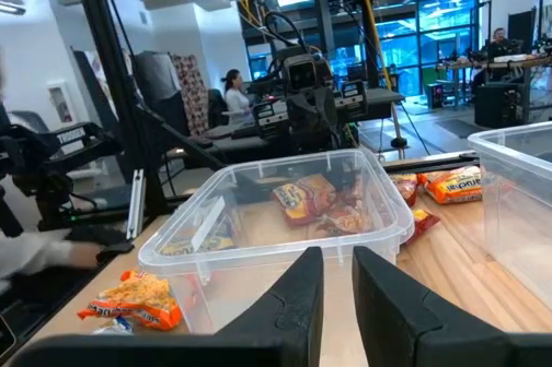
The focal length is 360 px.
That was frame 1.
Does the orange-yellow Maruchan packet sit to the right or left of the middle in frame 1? left
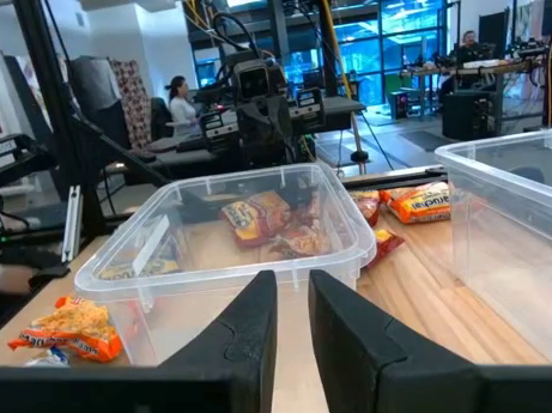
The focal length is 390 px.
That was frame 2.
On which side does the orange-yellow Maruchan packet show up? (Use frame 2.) left
